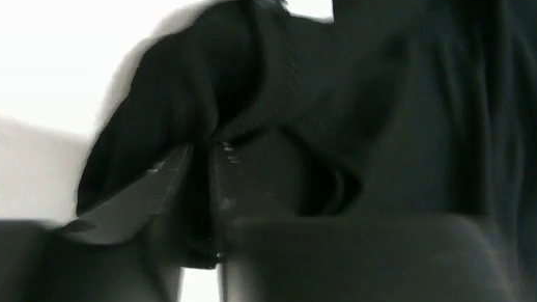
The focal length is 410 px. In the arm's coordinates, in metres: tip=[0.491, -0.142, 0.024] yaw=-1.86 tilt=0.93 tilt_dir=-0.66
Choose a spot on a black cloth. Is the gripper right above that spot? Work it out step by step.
Black cloth: at (417, 98)
Where the gripper would land: (192, 149)
Error right in the image ≈ 0.110 m
Error up in the image ≈ 0.018 m
Image right, in the arm's axes = (cos(yaw), sin(yaw)) = (cos(-1.86), sin(-1.86)) = (-0.285, -0.958)
Image up, in the arm's axes = (-sin(yaw), cos(yaw)) = (0.958, -0.285)
Move = error right × image right + error up × image up = 0.110 × (-0.285, -0.958) + 0.018 × (0.958, -0.285) = (-0.014, -0.111) m
New position = tip + move = (0.491, -0.142) + (-0.014, -0.111) = (0.477, -0.253) m
Distance to move = √((-0.014)² + (-0.111)²) = 0.112 m
Lined up (within 0.02 m)? 0.112 ≥ 0.02, so no
